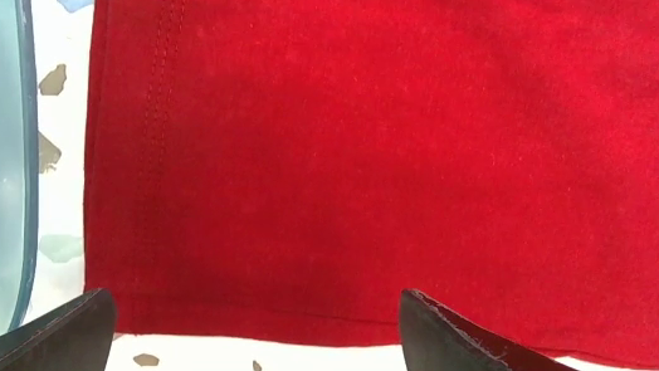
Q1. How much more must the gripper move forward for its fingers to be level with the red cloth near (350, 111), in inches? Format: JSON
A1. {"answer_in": 2.8}

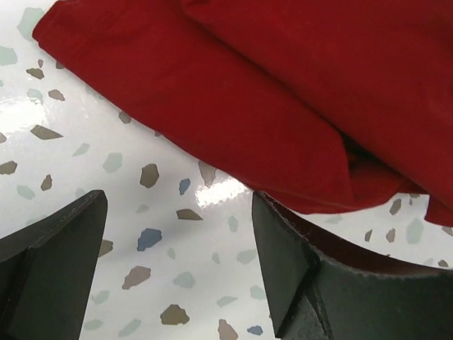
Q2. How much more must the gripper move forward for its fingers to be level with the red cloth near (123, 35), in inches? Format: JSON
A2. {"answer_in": 4.0}

